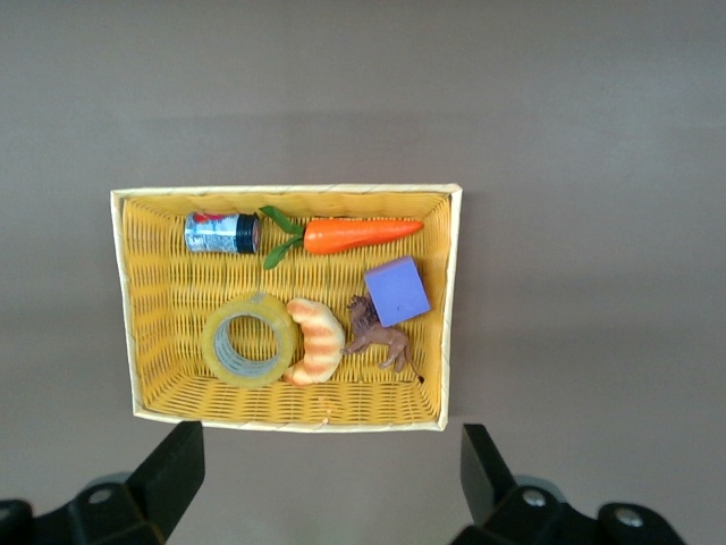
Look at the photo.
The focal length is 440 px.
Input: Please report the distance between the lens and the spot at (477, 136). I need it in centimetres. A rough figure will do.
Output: 53 centimetres
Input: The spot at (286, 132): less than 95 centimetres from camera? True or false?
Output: true
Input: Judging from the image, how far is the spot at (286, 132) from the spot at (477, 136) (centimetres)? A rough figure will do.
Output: 23 centimetres
